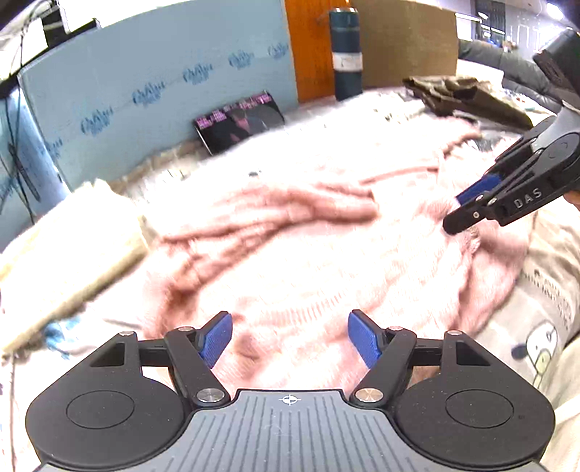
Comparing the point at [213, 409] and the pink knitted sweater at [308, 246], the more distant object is the pink knitted sweater at [308, 246].
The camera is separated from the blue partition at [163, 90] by 32.5cm.
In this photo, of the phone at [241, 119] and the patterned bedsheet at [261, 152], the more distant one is the phone.
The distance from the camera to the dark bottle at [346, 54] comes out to 45.2cm.
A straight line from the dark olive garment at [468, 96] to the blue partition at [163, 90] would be 54.3cm long.
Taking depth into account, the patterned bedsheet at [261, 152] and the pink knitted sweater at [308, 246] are 19.7cm apart.
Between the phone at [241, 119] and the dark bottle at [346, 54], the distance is 27.5cm.
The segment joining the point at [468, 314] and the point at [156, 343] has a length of 18.3cm.
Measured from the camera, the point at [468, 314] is 15.2cm away.
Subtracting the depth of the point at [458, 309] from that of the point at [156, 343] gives -6.1cm.
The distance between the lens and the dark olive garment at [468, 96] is 38.1cm.
